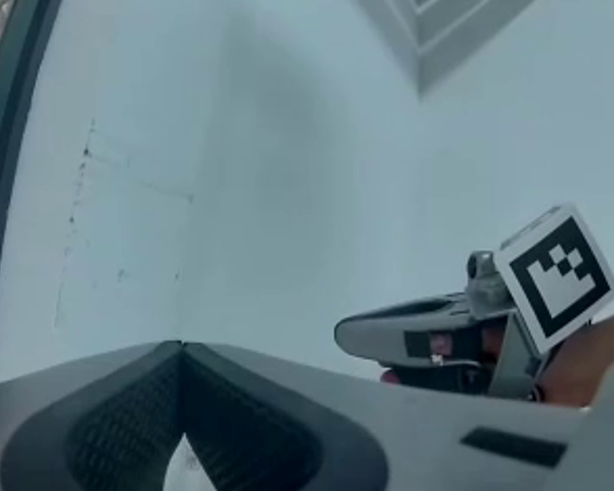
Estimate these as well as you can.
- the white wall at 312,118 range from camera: 48.3 centimetres
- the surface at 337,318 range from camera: 69.5 centimetres
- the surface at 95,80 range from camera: 16.2 centimetres
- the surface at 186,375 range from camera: 10.0 centimetres
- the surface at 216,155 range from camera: 32.3 centimetres
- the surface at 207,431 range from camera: 9.4 centimetres
